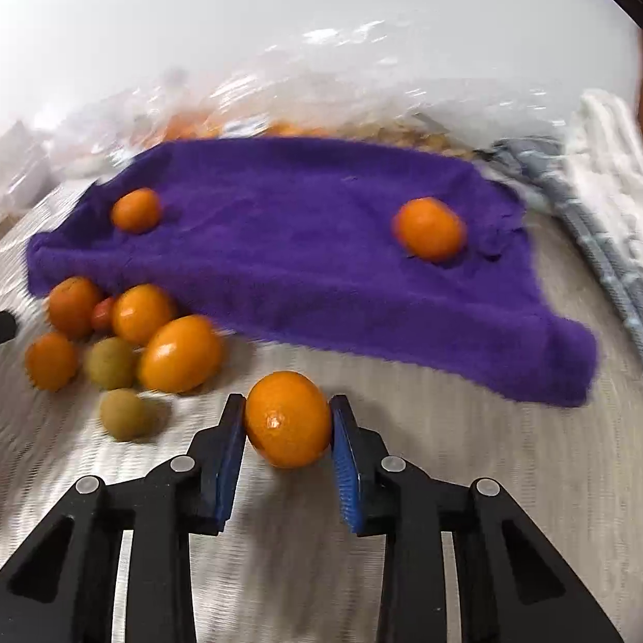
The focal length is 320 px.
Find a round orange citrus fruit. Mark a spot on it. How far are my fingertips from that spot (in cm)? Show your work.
Where the fingertips would meet: pixel (290, 410), depth ≈ 12.9 cm
Round orange citrus fruit: pixel (288, 419), depth ≈ 9.9 cm
Forward = object depth − fingertip depth = 9.9 − 12.9 = -3.0 cm
Right of the fingertips ≈ -0.1 cm
Down from the fingertips ≈ -0.5 cm
Distance = √(forward² + right² + down²) = √((-3.0)² + (-0.1)² + (-0.5)²) = 3.0 cm
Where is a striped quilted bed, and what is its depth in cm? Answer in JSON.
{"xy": [463, 416], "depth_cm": 13.0}
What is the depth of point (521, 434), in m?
0.118
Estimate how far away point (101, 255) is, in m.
0.167
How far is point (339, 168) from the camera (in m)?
0.272
